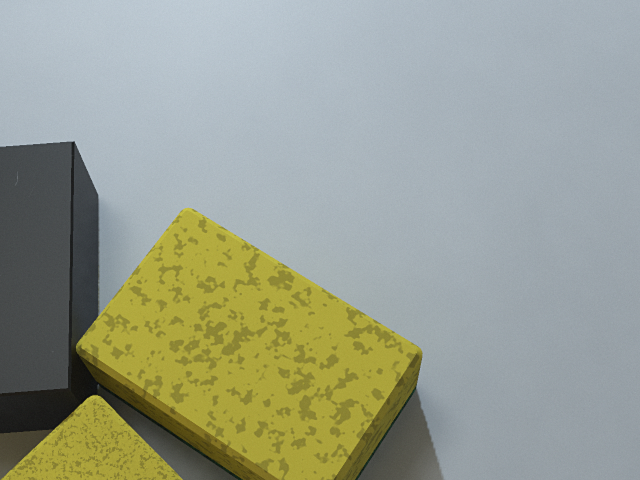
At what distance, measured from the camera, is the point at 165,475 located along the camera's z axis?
1.153 ft

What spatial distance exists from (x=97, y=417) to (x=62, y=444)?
0.52 inches

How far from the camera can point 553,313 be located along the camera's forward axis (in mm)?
411

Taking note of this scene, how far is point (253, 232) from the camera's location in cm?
42.6

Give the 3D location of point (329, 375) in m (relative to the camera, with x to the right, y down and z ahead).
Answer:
(0.003, 0.043, 0.363)

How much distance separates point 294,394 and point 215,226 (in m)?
0.064

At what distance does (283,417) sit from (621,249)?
14.7cm

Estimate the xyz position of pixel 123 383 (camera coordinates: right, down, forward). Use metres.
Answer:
(-0.062, 0.046, 0.365)

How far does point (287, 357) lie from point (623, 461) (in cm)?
12.2

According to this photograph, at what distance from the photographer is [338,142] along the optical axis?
1.446 ft

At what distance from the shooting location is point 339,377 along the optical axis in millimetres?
362

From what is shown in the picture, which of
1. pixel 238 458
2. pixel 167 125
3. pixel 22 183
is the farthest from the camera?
pixel 167 125

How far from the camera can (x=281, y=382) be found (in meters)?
0.362

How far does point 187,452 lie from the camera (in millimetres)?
393

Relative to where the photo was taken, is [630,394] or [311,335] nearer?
[311,335]

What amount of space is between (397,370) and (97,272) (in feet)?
0.403

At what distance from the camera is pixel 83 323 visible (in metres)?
0.386

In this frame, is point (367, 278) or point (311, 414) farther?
point (367, 278)

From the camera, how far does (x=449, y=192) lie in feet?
1.415

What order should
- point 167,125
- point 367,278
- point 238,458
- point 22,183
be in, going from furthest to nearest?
point 167,125
point 367,278
point 22,183
point 238,458

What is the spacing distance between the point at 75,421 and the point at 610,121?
0.230m

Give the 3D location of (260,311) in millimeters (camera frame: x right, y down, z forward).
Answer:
(-19, 23, 372)
